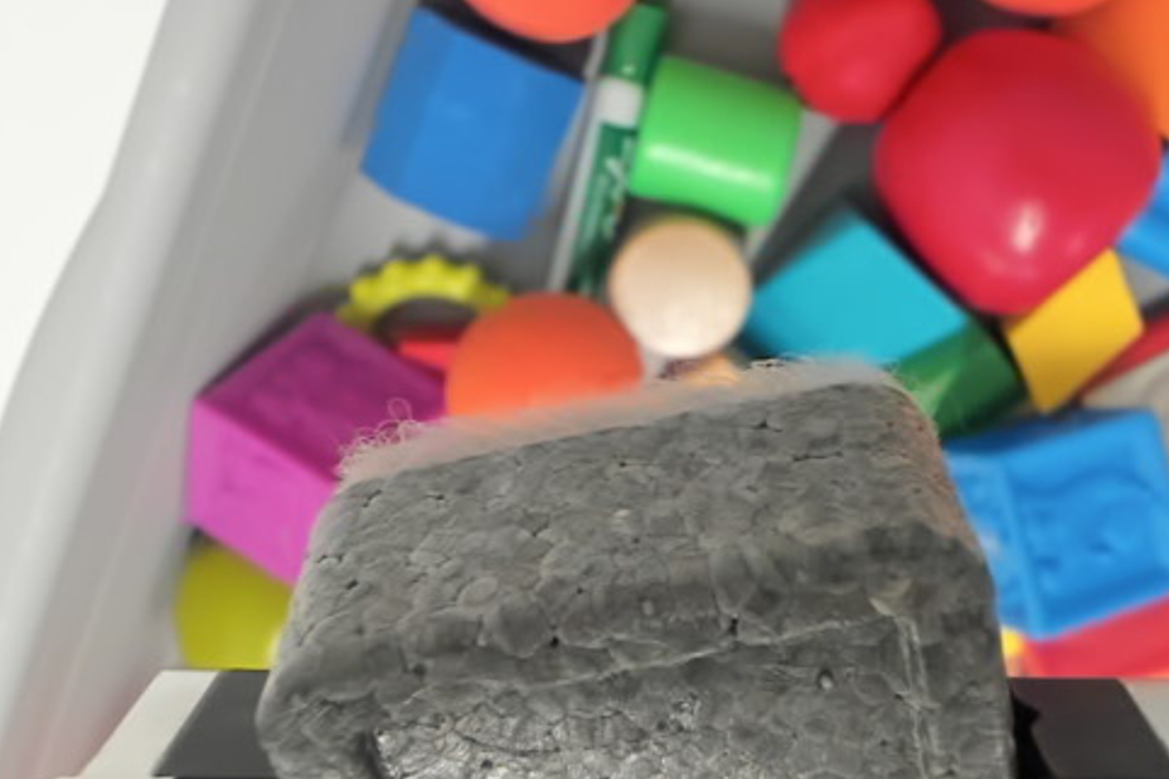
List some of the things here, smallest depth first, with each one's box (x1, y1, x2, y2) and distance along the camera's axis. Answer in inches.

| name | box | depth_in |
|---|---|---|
| blue block | [364, 10, 582, 240] | 13.3 |
| purple block | [187, 315, 444, 582] | 13.6 |
| orange ball | [446, 294, 643, 415] | 13.6 |
| green cylinder block | [631, 56, 803, 228] | 14.1 |
| blue block | [745, 209, 970, 366] | 14.5 |
| yellow ball | [175, 544, 291, 670] | 14.8 |

